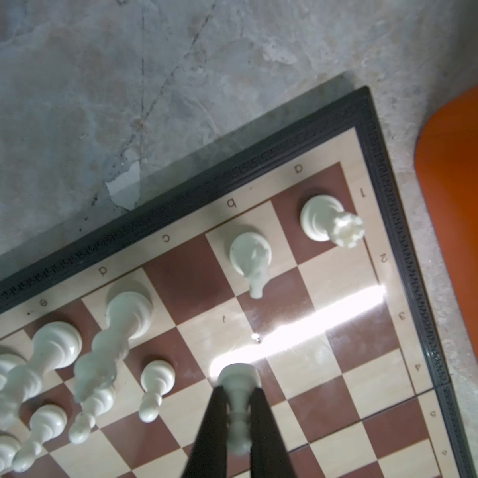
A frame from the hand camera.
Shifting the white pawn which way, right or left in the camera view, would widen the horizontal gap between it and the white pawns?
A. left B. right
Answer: B
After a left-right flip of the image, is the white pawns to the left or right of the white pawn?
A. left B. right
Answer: B
